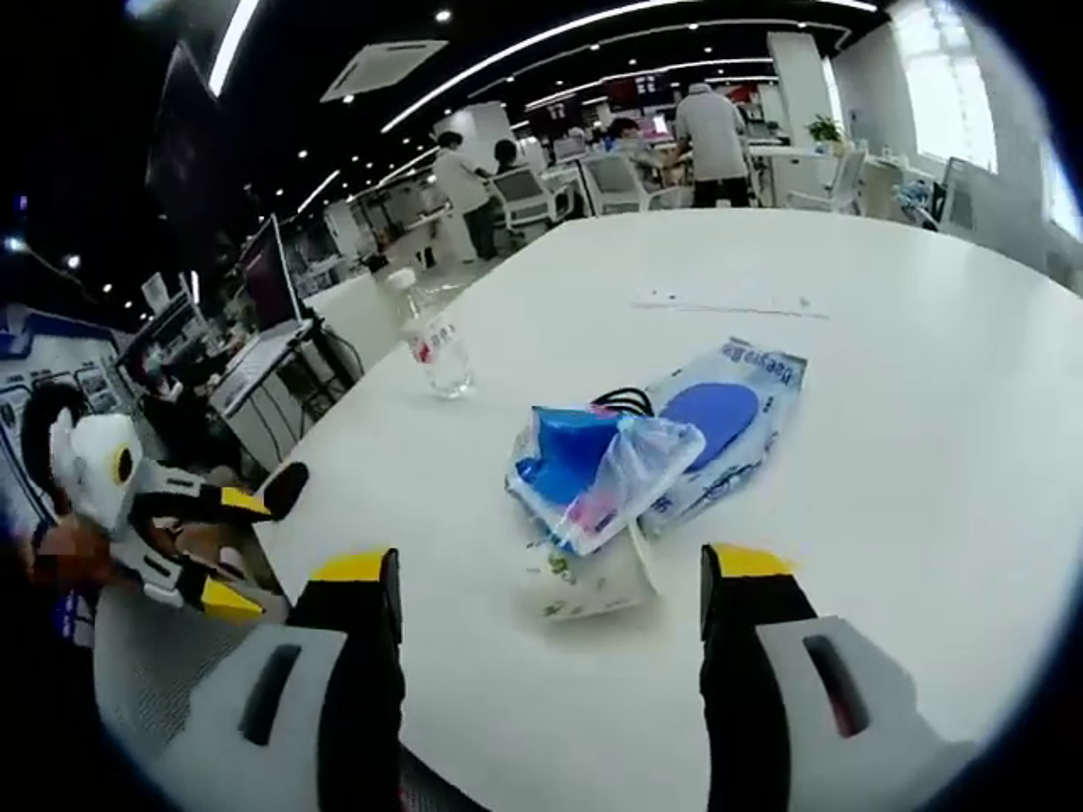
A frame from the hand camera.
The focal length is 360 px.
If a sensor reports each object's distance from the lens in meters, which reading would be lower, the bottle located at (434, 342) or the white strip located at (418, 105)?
the bottle
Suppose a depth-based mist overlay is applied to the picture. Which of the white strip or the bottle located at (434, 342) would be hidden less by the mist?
the bottle
